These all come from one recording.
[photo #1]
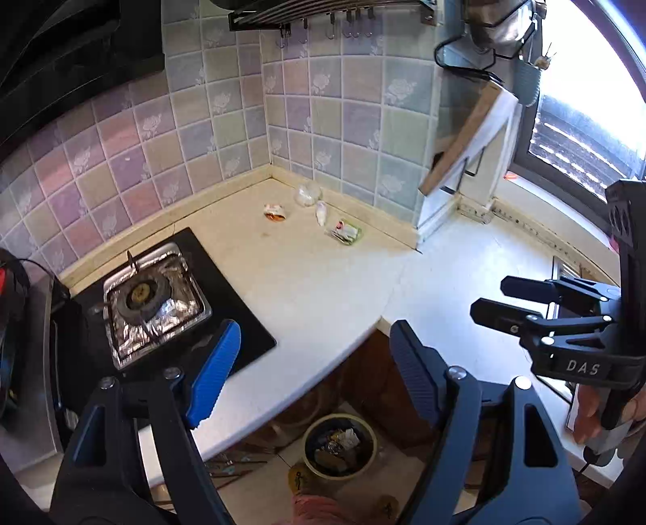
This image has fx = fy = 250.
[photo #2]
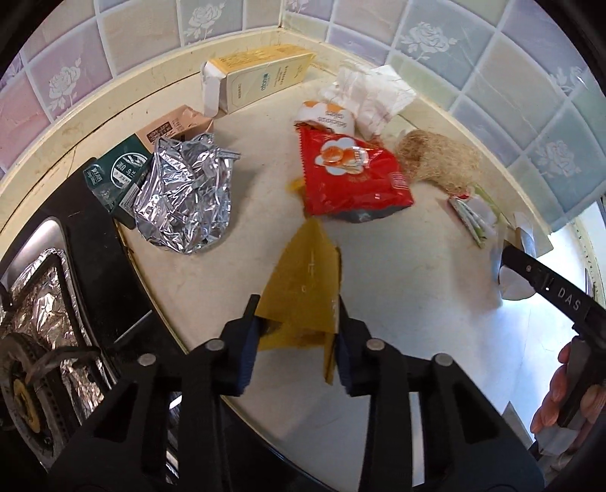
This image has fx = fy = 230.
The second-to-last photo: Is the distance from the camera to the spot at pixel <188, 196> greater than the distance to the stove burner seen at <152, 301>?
yes
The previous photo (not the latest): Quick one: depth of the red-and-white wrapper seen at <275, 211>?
Maybe 685 millimeters.
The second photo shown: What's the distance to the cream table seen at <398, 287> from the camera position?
The camera is 175 millimeters from the cream table seen at <398, 287>.
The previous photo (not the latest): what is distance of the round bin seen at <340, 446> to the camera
Depth: 796 millimeters.
